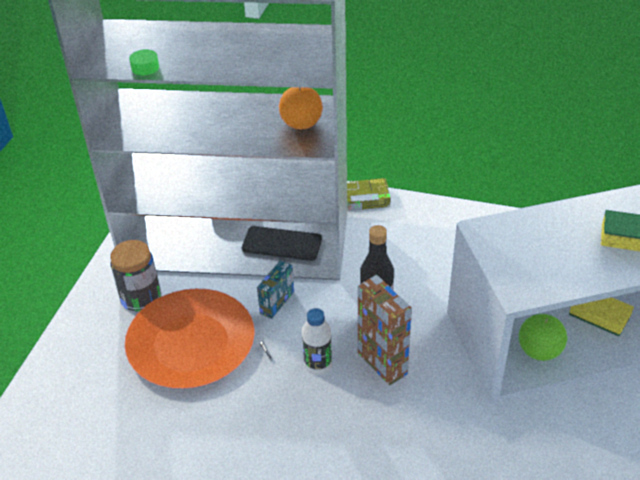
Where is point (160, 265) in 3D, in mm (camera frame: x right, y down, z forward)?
(-315, 50, 1728)

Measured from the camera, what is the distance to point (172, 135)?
154.6 cm

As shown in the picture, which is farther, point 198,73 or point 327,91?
point 327,91

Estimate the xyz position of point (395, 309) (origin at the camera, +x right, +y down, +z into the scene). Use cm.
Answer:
(12.1, 11.1, 140.0)

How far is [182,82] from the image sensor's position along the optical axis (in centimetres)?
140.7

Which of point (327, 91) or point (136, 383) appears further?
point (327, 91)

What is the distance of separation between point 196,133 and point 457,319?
0.570 metres

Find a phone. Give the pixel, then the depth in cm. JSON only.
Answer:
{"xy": [282, 243], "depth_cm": 175.1}

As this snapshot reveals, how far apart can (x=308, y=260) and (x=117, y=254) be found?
37.0 centimetres

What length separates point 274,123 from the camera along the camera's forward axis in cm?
156.3

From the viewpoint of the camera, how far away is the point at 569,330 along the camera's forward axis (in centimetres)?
156.6

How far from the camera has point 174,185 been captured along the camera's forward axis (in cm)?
167.5

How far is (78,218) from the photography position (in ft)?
9.969

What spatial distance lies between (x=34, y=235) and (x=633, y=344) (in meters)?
2.108

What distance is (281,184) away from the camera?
1.668m

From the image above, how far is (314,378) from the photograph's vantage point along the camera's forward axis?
152.3cm

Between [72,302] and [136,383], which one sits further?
[72,302]

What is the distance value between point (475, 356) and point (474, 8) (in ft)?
9.286
